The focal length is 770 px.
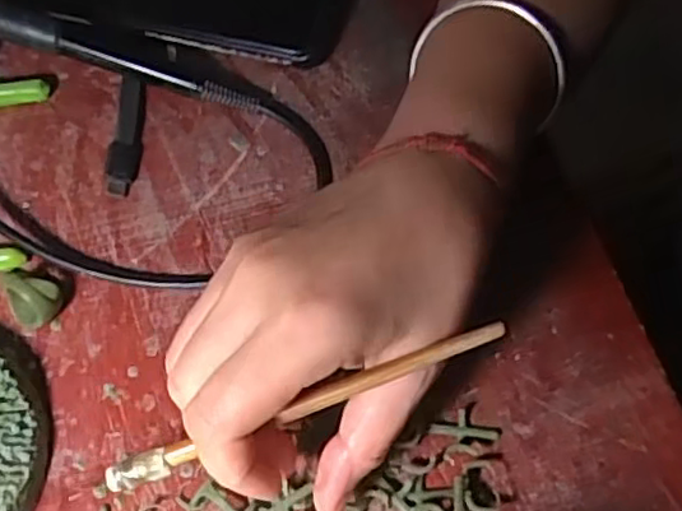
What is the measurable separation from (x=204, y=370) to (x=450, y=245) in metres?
0.088

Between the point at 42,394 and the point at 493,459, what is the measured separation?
18.2 centimetres

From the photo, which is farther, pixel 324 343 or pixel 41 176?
pixel 41 176

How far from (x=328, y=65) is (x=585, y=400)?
196 millimetres

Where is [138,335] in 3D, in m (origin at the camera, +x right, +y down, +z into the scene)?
(-0.085, 0.034, 0.318)

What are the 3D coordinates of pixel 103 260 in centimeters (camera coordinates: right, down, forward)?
(-10.4, 0.2, 33.4)

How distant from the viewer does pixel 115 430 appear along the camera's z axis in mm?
300

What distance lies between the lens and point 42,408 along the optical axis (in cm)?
29.9

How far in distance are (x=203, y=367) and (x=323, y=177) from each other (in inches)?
5.35

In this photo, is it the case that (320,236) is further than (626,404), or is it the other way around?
(626,404)

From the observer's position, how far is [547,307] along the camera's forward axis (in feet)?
1.057

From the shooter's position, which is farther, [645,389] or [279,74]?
[279,74]

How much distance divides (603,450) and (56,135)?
0.278m

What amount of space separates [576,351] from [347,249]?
5.05 inches

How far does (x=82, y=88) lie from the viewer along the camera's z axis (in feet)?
1.224

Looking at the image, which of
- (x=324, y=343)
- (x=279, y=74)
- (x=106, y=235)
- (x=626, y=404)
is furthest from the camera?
(x=279, y=74)

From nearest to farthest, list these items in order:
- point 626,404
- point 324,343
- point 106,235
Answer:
1. point 324,343
2. point 626,404
3. point 106,235

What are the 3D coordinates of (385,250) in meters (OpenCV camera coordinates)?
(0.014, -0.001, 0.236)

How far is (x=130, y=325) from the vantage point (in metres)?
0.319

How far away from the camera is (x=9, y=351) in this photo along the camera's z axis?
1.027 feet

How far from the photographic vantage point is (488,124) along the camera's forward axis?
0.908 feet

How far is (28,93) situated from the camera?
1.196ft

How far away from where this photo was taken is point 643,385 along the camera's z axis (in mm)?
308
